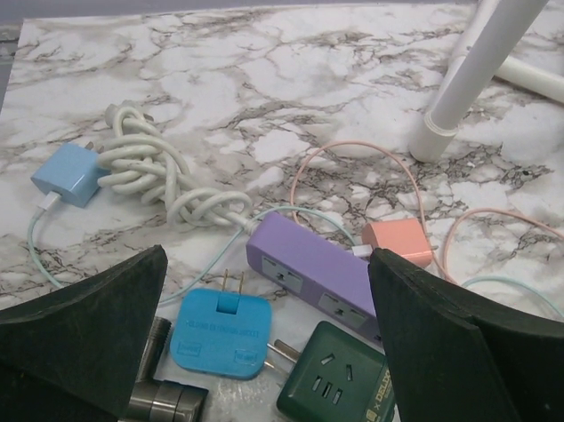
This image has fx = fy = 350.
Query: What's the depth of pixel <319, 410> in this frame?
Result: 18 centimeters
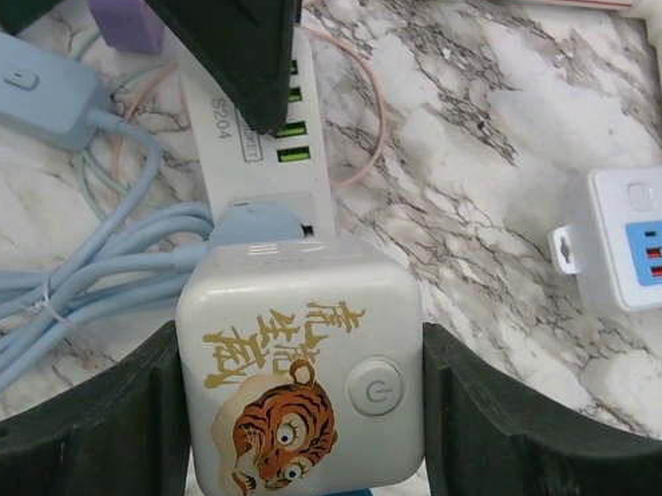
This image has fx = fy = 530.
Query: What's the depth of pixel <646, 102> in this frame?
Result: 38 centimeters
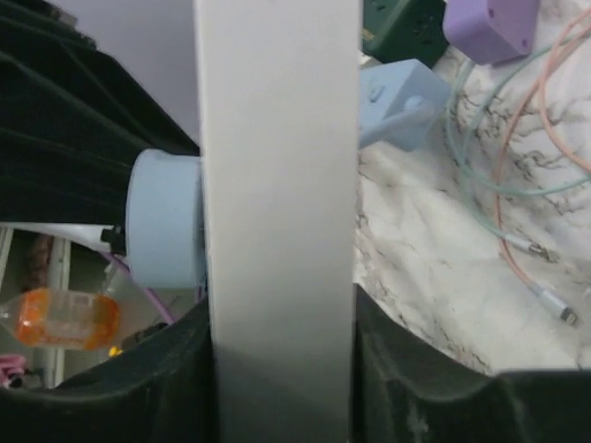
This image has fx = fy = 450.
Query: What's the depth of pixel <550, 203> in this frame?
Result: 25 centimeters
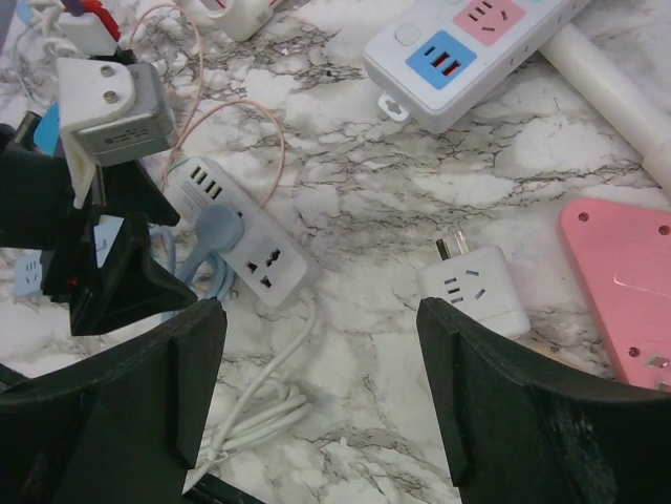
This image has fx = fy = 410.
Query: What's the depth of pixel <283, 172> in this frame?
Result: 38 centimeters
